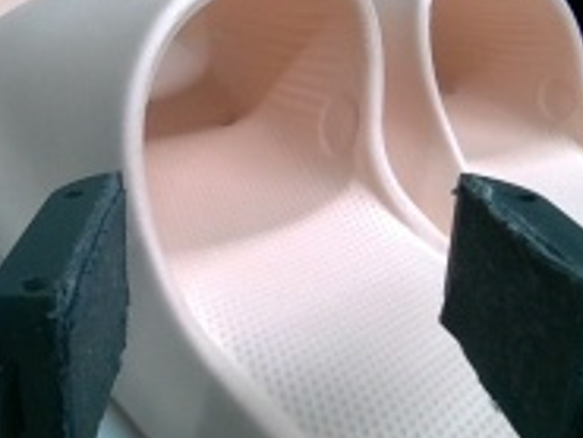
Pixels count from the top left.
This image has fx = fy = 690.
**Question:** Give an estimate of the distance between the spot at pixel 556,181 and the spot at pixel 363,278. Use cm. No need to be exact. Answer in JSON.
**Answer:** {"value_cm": 10}

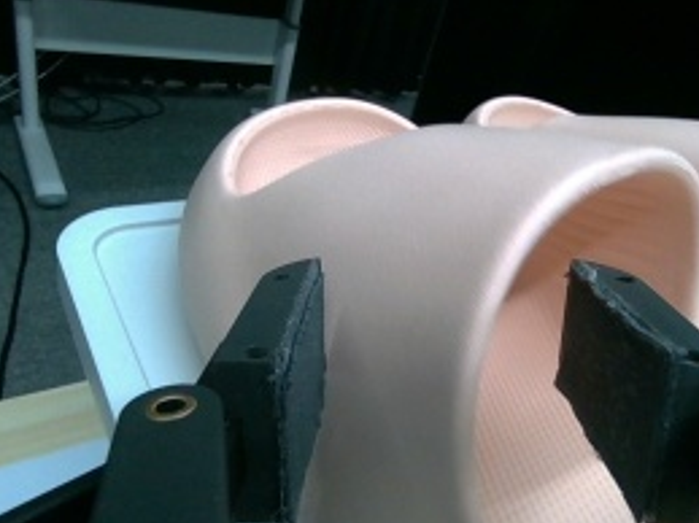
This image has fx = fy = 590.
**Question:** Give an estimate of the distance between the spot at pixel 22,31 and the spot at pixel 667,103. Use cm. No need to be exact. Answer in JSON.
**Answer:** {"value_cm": 157}

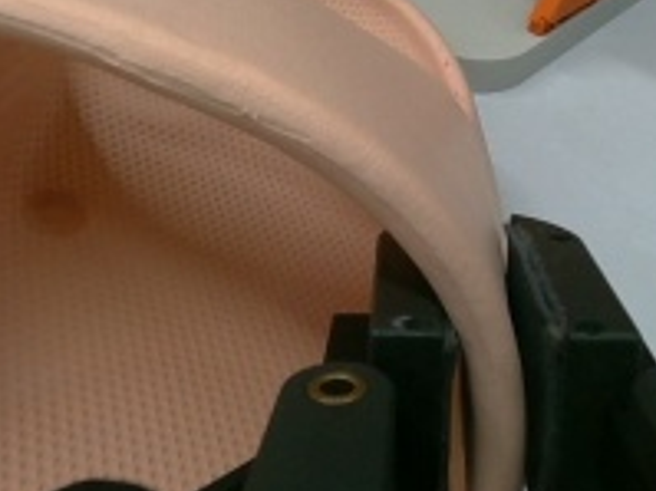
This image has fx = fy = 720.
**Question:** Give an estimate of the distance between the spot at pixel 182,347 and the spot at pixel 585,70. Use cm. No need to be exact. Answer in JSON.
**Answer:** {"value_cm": 16}

